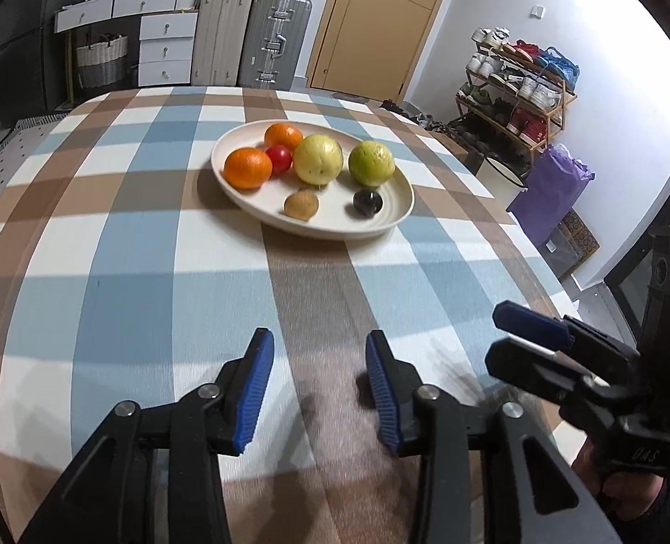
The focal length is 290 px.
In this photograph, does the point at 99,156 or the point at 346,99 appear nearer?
the point at 99,156

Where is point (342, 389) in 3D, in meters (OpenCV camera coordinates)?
(0.005, 0.068, 0.156)

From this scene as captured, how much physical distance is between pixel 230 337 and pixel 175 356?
35mm

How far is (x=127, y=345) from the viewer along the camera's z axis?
12.9cm

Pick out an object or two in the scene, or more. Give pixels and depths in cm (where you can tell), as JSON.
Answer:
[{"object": "shoe rack", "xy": [516, 91], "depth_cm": 105.9}, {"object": "cream plate", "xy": [392, 224]}, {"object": "small brown fruit", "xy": [301, 204], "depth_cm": 21.3}]

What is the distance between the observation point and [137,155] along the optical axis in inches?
9.29

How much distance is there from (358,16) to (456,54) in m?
0.83

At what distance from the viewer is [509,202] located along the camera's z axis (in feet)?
3.89

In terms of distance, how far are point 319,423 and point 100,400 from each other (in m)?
0.12

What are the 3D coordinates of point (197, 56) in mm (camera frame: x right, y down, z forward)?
(-791, -1262, 1191)

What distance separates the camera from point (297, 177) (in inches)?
10.74

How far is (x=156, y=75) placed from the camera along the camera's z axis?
118.3 centimetres

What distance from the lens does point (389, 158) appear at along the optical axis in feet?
0.89

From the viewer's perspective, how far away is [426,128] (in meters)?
1.78

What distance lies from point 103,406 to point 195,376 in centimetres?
5.9

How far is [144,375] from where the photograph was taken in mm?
123

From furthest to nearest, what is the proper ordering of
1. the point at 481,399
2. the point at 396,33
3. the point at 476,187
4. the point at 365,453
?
the point at 396,33 → the point at 476,187 → the point at 481,399 → the point at 365,453

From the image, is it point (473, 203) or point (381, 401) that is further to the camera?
point (473, 203)
